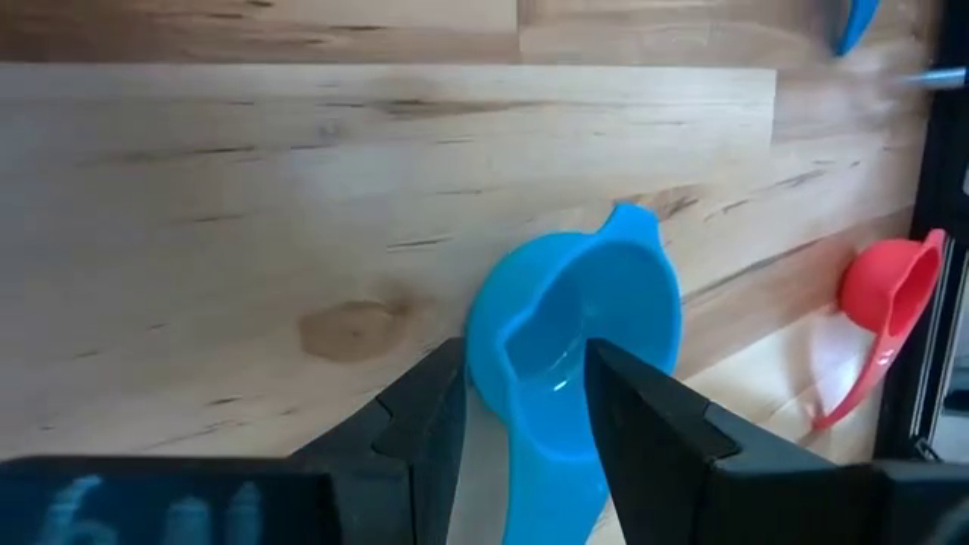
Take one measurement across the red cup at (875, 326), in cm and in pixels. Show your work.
Real size ≈ 4.5 cm
Opposite edges: (840, 306), (903, 343)
Apparent size = √((903 - 840)² + (343 - 306)²) = 73 px
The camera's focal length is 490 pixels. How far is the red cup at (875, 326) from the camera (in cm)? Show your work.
Distance = focal length × real size / apparent size = 490 × 4.5 / 73 = 30.2 cm
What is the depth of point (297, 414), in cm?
12.5
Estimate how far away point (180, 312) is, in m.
0.106
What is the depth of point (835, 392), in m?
0.335
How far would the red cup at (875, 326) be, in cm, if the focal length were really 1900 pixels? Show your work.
Distance = focal length × real size / apparent size = 1900 × 4.5 / 73 = 117.1 cm
